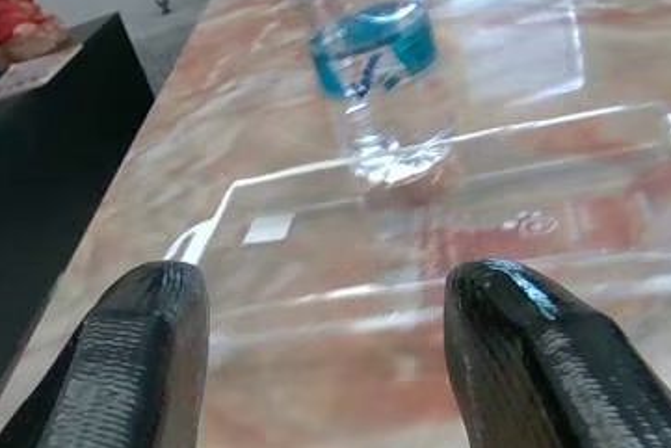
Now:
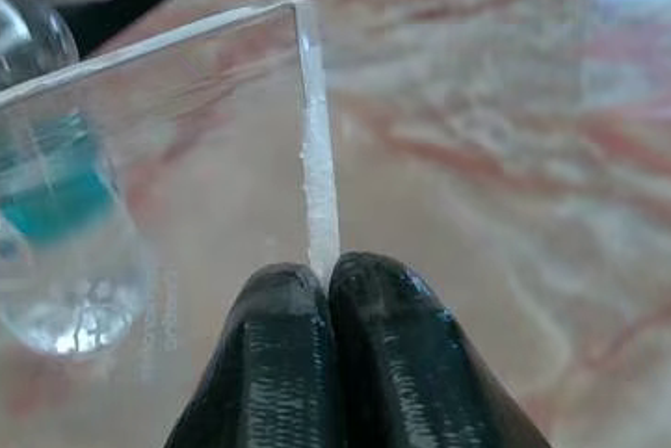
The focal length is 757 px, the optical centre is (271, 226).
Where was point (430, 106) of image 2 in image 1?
[532, 0]
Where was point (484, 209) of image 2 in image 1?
[644, 24]
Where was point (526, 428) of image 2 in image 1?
on the gripper
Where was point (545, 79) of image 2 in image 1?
out of view
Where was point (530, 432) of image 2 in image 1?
on the gripper
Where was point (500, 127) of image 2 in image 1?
out of view
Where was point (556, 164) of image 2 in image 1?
out of view
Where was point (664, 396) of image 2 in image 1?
out of view
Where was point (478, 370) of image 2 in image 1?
on the gripper
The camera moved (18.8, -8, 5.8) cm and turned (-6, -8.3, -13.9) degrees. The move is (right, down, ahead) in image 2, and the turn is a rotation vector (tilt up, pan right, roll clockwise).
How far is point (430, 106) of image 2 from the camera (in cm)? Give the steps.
Same point in image 1: (532, 0)
Lens distortion: small
Without the rotation = (532, 0) rotated by (6, 8.3, 13.9) degrees = (737, -16)
Parallax in x = 737 - 430 = 307 px
Pixels from centre = 737 - 271 = 466 px
Depth = (focal length · move right - pixels from centre · move ahead) / parallax = (757 · 18.8 - 466 · 5.8) / 307 = (14231.6 - 2702.8) / 307 = 11528.8 / 307 = 37.6 cm
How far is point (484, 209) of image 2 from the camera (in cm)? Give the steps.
Same point in image 1: (644, 24)
Lens distortion: small
Without the rotation = (644, 24) rotated by (6, 8.3, 13.9) degrees = (860, 37)
Parallax in x = 860 - 484 = 376 px
Pixels from centre = 860 - 271 = 589 px
Depth = (focal length · move right - pixels from centre · move ahead) / parallax = (757 · 18.8 - 589 · 5.8) / 376 = (14231.6 - 3416.2) / 376 = 10815.4 / 376 = 28.8 cm
